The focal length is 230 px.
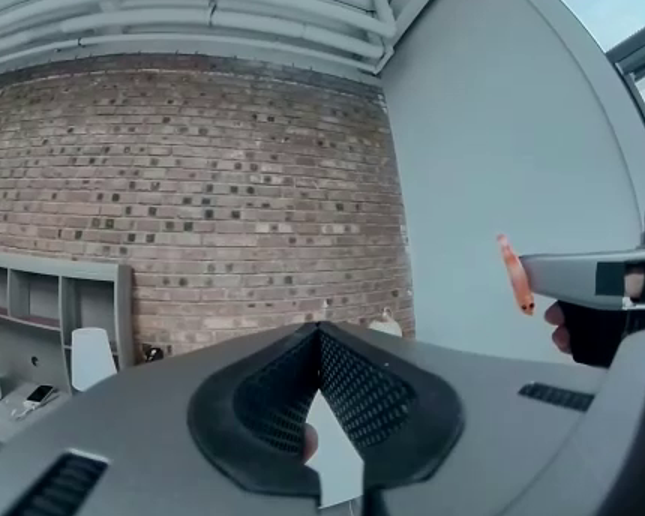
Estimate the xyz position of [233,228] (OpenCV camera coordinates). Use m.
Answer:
(-0.387, -0.120, 0.938)

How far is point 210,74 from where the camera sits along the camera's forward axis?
35.50 inches

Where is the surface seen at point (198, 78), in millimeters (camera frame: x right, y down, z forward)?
(-669, -933, 879)

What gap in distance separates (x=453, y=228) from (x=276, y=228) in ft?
2.730

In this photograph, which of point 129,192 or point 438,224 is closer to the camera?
point 129,192

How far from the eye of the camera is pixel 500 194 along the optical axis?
2.523ft

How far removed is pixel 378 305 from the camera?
116.6 centimetres

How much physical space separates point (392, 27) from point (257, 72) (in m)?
0.800

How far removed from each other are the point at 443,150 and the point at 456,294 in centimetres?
71.1

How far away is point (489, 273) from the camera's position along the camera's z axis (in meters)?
0.848

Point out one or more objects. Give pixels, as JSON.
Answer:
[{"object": "shrimp", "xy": [512, 275]}]

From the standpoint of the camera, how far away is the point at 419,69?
1.001m

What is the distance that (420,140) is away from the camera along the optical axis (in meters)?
1.100

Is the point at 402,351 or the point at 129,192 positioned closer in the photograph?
the point at 402,351

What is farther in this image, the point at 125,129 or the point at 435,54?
the point at 435,54

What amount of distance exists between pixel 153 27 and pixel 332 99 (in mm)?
1112

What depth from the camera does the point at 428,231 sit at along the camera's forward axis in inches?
44.71

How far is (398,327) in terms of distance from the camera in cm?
83.8
